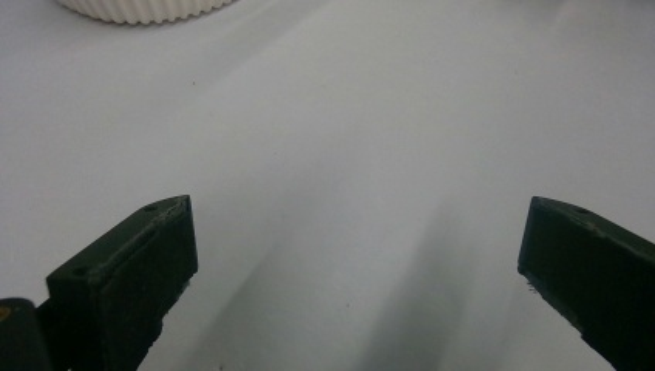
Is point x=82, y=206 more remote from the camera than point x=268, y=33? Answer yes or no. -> No
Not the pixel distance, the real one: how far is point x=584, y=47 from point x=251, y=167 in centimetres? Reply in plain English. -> 24 cm or so.
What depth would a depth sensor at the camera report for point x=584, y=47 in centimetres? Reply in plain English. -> That's 22 cm.
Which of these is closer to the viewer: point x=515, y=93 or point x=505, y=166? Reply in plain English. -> Point x=505, y=166 is closer to the camera.
